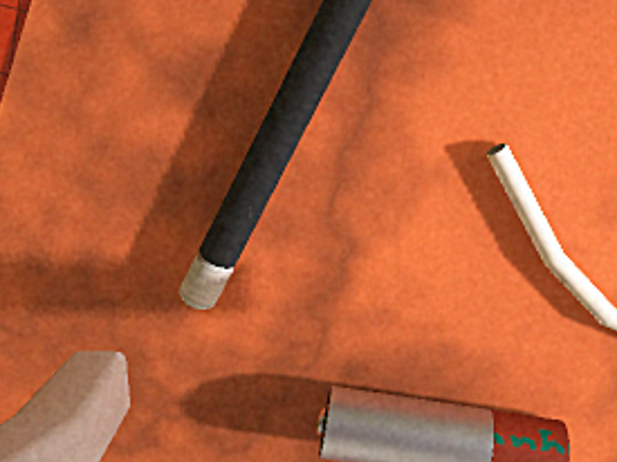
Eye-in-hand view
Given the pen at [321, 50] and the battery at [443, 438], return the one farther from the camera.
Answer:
the battery
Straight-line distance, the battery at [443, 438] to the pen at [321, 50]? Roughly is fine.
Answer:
approx. 80 mm
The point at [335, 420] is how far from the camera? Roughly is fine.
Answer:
approx. 157 mm
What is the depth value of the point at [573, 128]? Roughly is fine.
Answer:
approx. 142 mm
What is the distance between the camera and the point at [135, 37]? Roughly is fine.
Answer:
approx. 144 mm
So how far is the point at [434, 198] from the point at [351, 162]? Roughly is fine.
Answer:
approx. 18 mm
